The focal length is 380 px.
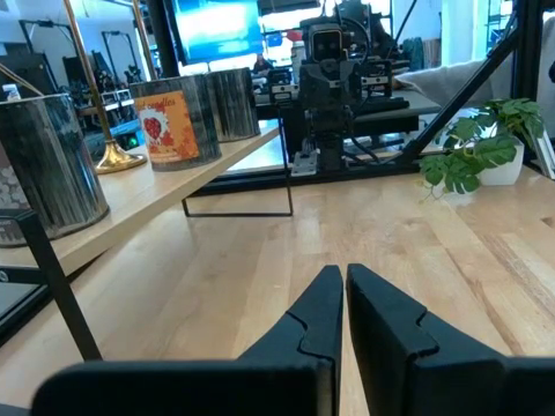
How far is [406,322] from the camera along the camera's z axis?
6.7cm

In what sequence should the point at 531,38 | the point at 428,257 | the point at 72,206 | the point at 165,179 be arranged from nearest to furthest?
the point at 72,206 → the point at 165,179 → the point at 428,257 → the point at 531,38

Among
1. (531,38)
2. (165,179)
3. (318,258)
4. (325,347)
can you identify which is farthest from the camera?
(531,38)

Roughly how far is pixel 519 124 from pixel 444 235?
9.62 inches

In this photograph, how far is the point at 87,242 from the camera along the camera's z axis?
252 millimetres

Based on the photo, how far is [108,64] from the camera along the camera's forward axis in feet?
15.935

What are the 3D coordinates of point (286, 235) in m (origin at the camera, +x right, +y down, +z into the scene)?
(0.014, 0.041, 0.561)

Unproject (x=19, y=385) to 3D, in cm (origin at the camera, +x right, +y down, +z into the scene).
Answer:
(-23.5, 16.2, 35.5)

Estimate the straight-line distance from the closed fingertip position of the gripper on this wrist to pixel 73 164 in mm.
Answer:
232

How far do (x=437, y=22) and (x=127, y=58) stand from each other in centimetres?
381.3

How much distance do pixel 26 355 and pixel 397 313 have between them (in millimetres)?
447

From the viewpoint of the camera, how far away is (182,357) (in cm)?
35.2

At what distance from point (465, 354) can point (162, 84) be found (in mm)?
377

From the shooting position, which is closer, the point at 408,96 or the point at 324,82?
the point at 324,82

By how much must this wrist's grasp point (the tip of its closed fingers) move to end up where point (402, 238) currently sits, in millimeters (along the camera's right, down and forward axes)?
(150, 21, 381)

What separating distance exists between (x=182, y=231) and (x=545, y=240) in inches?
20.64

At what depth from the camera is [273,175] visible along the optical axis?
31.91 inches

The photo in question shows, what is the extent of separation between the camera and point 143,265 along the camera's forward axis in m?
0.544

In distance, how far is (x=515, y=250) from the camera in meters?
0.417

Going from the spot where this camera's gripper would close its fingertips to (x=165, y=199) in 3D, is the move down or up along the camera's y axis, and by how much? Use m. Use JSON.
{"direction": "up", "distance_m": 0.028}

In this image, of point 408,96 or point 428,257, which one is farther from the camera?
point 408,96

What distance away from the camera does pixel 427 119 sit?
3.440ft

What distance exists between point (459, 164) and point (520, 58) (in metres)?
0.248

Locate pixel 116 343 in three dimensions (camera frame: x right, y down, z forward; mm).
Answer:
(-163, 138, 388)

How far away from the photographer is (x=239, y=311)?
40.4 centimetres

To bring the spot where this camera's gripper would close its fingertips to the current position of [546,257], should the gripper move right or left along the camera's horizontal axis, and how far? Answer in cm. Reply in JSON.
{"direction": "right", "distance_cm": 28.3}

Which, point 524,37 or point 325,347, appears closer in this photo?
point 325,347
